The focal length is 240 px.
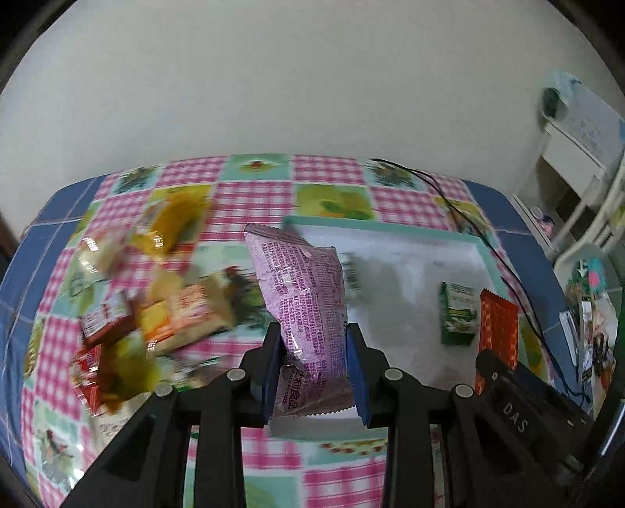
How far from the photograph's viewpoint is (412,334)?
0.229m

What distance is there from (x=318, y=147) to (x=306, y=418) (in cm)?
42.4

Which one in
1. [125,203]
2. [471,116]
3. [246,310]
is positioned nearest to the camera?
[246,310]

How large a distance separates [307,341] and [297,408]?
0.033m

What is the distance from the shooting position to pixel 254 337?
0.218 meters

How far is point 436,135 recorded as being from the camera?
0.390 meters

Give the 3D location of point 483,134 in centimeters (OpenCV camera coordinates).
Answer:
(39.1, -30.6, 37.9)

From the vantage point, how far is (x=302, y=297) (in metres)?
0.102

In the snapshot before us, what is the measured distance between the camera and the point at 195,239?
0.279 meters

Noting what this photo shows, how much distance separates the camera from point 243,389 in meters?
0.071

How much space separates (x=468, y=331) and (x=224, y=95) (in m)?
0.495

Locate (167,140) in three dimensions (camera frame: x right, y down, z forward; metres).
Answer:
(-0.280, -0.247, 0.355)

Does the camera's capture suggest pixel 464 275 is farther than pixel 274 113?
No

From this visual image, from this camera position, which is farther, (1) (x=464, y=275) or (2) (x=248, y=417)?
(1) (x=464, y=275)

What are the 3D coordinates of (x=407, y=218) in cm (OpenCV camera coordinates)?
(14.2, -7.5, 33.2)

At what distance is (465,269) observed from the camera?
0.948ft

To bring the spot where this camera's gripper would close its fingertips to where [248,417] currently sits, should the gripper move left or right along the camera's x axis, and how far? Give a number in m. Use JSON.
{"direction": "left", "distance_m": 0.019}

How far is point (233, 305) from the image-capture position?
0.774ft

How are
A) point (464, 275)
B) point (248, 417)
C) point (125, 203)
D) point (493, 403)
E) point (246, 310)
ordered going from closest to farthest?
point (248, 417) → point (493, 403) → point (246, 310) → point (464, 275) → point (125, 203)

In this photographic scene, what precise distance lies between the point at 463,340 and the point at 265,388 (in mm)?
233

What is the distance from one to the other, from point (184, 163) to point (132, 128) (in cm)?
16.2

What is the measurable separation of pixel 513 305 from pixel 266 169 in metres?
0.390

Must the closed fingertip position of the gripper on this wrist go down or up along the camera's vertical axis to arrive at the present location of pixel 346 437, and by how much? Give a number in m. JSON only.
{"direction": "down", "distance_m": 0.093}

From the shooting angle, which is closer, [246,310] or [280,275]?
[280,275]

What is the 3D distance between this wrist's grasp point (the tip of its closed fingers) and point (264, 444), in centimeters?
12.3

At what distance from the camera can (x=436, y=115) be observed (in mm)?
357

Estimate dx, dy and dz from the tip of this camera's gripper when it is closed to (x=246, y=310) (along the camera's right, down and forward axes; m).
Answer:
(-0.065, 0.008, 0.104)
